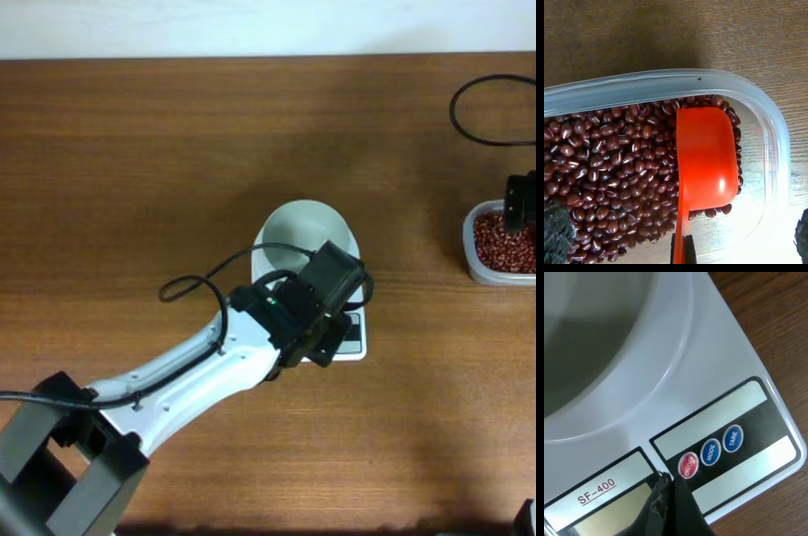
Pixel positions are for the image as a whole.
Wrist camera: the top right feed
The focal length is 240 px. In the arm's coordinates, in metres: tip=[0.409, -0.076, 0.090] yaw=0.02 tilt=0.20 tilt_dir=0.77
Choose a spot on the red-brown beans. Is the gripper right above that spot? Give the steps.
Red-brown beans: at (587, 168)
Going straight down, the gripper lands at: (675, 165)
Gap right in the image ≈ -0.049 m
Gap up in the image ≈ 0.004 m
Image right, in the arm's axes = (cos(yaw), sin(yaw)) = (cos(0.02), sin(0.02)) = (1.000, 0.020)
Image up, in the arm's axes = (-sin(yaw), cos(yaw)) = (-0.020, 1.000)
Move = gap right * image right + gap up * image up = -0.049 * (1.000, 0.020) + 0.004 * (-0.020, 1.000) = (-0.049, 0.003) m
New position = tip + move = (0.409, -0.076) + (-0.049, 0.003) = (0.360, -0.073) m
Length of the move = sqrt((-0.049)^2 + 0.003^2) = 0.049 m
Lined up (within 0.02 m)? 0.049 >= 0.02, so no
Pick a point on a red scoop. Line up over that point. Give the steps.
Red scoop: at (704, 158)
Going straight down, the gripper lands at: (675, 165)
Gap right in the image ≈ 0.013 m
Gap up in the image ≈ 0.012 m
Image right, in the arm's axes = (cos(yaw), sin(yaw)) = (cos(0.02), sin(0.02)) = (1.000, 0.020)
Image up, in the arm's axes = (-sin(yaw), cos(yaw)) = (-0.020, 1.000)
Move = gap right * image right + gap up * image up = 0.013 * (1.000, 0.020) + 0.012 * (-0.020, 1.000) = (0.013, 0.012) m
New position = tip + move = (0.409, -0.076) + (0.013, 0.012) = (0.422, -0.064) m
Length of the move = sqrt(0.013^2 + 0.012^2) = 0.018 m
Lined up already (within 0.02 m)? 0.018 < 0.02, so yes
